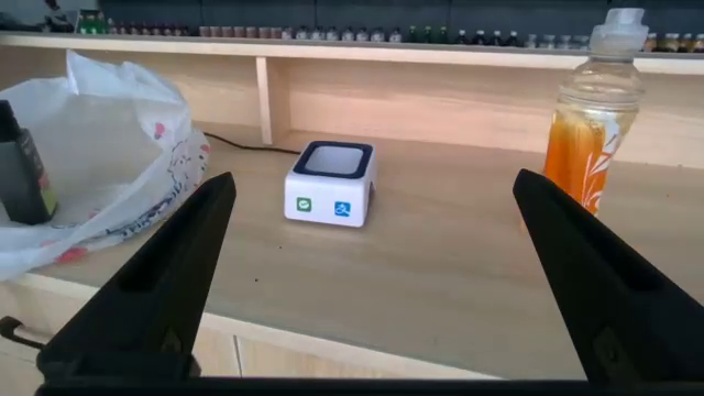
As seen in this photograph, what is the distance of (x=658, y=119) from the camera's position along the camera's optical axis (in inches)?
21.75

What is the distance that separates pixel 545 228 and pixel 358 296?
0.199 m

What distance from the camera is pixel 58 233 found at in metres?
0.317

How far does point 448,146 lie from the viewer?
2.042ft

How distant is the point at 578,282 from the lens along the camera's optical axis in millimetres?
90

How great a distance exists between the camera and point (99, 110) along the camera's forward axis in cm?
47.0

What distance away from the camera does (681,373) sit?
2.47 inches

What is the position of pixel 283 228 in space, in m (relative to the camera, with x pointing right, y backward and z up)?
(-0.067, -0.369, -0.029)

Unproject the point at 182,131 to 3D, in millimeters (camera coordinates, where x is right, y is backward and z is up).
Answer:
(-198, -427, 81)

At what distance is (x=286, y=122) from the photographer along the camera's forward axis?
697mm

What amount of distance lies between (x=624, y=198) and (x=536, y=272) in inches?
9.40

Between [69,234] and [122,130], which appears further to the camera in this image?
[122,130]

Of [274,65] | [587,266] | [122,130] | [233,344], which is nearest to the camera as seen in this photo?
[587,266]

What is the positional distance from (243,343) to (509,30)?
84.68 inches

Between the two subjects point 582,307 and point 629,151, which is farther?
point 629,151

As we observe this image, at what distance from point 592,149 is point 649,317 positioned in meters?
0.296

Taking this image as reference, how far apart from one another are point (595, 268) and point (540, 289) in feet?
0.787

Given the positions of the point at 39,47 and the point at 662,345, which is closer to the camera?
the point at 662,345

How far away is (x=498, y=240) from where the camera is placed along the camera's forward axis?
1.171 ft

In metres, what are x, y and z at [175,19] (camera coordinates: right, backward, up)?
(-1.145, -2.369, 1.193)

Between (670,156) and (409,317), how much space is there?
1.912 ft

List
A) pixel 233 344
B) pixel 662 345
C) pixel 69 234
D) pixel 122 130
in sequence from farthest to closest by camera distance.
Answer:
1. pixel 122 130
2. pixel 69 234
3. pixel 233 344
4. pixel 662 345

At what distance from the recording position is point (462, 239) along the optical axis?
0.356 metres
